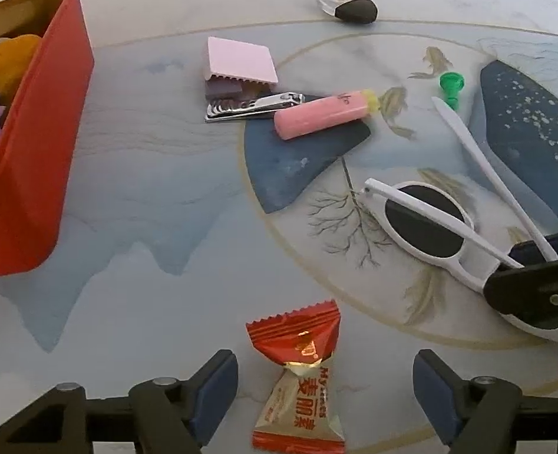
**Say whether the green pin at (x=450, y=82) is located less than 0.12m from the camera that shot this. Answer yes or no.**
no

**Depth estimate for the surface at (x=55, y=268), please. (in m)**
0.190m

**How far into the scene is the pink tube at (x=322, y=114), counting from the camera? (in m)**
0.231m

